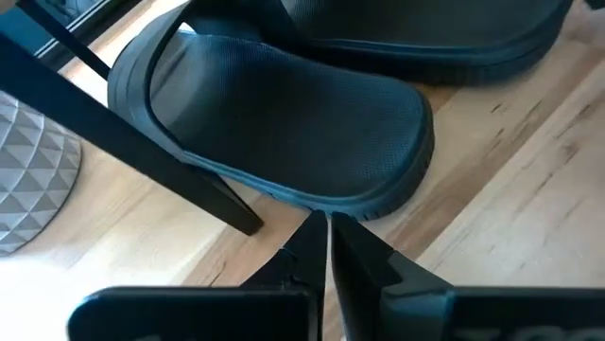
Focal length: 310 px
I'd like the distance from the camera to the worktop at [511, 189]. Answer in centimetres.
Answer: 13.9cm
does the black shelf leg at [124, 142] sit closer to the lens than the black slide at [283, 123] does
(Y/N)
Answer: Y
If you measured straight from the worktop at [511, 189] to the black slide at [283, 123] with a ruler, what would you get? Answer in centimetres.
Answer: 11.5cm
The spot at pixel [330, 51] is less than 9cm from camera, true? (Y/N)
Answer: N
